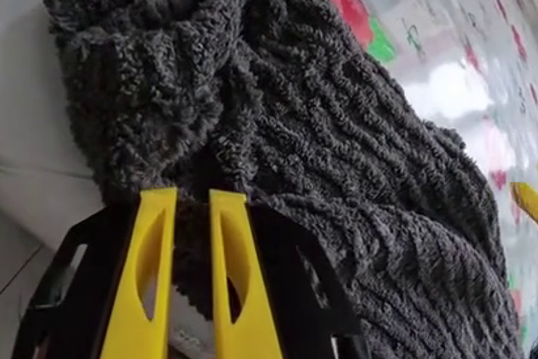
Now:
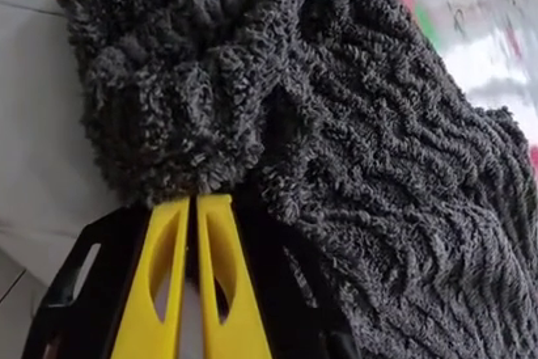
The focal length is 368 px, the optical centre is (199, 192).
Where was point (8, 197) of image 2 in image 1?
[17, 141]
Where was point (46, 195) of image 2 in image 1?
[49, 141]
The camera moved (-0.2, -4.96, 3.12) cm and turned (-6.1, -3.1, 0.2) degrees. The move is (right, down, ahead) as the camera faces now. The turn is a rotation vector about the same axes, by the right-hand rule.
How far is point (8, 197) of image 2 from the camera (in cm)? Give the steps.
Same point in image 1: (17, 141)
Lens distortion: too large to triangulate
Estimated depth ≈ 15.6 cm
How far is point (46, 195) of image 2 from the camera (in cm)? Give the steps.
Same point in image 1: (49, 141)
Lens distortion: too large to triangulate
Estimated depth ≈ 15.8 cm
